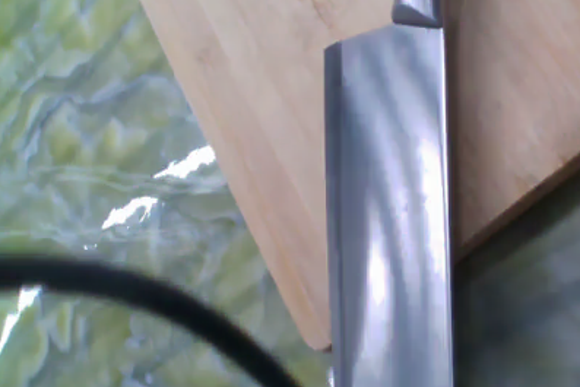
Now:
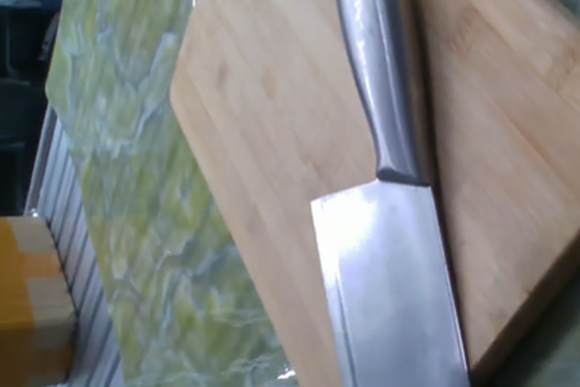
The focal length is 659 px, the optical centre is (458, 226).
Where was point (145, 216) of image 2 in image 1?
[11, 26]
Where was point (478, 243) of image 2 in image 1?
[517, 109]
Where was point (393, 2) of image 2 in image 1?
out of view
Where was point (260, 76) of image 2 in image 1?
out of view
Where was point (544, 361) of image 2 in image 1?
[550, 227]
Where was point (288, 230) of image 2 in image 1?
[261, 66]
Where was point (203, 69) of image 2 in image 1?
out of view
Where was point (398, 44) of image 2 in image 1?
out of view
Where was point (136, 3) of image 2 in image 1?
out of view
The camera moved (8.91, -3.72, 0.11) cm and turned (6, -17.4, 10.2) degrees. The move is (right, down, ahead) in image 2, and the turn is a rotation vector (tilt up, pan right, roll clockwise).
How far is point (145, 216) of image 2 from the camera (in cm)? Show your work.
Same point in image 1: (11, 26)
Lens distortion: small
Corrected for the turn = (11, 26) rotated by (-6, 17.4, -10.2) degrees = (247, 174)
Parallax in x = 247 − 145 = 102 px
Pixels from centre = 247 − 458 = -211 px
Depth = (focal length × move right − pixels from centre × move ahead) ÷ parallax = (659 × 8.91 − (-211) × 0.11) ÷ 102 = (5871.69 − (-23.21)) ÷ 102 = 5894.9 ÷ 102 = 57.8 cm
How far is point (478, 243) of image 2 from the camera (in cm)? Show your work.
Same point in image 1: (517, 109)
Lens distortion: small
Corrected for the turn = (517, 109) rotated by (-6, 17.4, -10.2) degrees = (710, 146)
Parallax in x = 710 − 478 = 232 px
Pixels from centre = 710 − 458 = 252 px
Depth = (focal length × move right − pixels from centre × move ahead) ÷ parallax = (659 × 8.91 − 252 × 0.11) ÷ 232 = (5871.69 − 27.72) ÷ 232 = 5843.97 ÷ 232 = 25.2 cm
